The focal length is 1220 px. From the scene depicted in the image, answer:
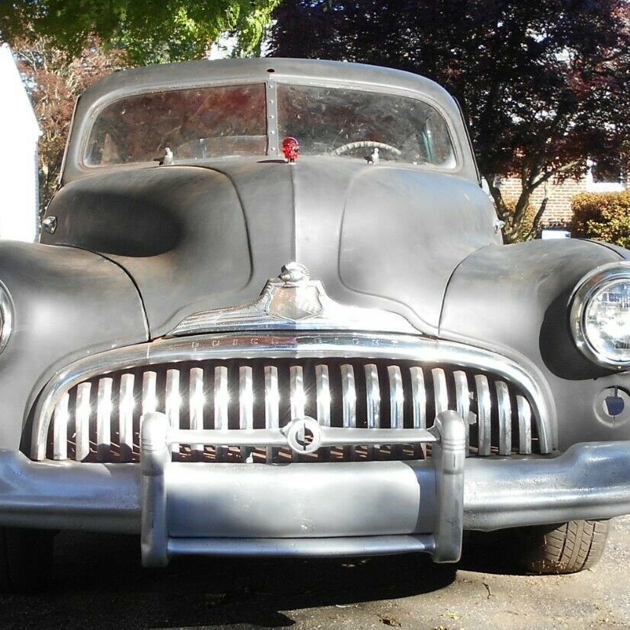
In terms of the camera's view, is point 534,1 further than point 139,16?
Yes

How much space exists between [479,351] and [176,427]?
88 cm

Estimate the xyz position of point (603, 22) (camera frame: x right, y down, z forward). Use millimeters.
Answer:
(4013, -4075, 17103)

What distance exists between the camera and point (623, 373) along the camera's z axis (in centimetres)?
349

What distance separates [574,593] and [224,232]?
1623 millimetres

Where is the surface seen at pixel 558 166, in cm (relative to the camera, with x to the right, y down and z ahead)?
(368, -224, 1852)

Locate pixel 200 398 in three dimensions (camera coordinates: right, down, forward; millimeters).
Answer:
(-306, 221, 3238)

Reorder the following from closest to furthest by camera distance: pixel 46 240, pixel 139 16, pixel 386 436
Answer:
pixel 386 436
pixel 46 240
pixel 139 16

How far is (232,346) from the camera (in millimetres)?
3290

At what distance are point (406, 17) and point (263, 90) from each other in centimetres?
1277

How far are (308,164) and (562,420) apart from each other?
1.26 m

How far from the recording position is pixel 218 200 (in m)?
3.86

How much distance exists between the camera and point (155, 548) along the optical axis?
305cm

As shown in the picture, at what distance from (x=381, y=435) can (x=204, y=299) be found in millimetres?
673

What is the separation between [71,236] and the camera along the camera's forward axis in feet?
14.9

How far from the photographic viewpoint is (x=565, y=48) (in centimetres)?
1730

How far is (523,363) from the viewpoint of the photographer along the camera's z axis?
345 cm

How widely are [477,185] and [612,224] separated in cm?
2215

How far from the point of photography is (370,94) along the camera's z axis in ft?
16.4

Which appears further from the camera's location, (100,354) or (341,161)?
(341,161)

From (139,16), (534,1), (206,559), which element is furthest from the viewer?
(534,1)

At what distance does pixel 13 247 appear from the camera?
12.1ft

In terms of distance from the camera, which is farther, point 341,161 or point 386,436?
point 341,161
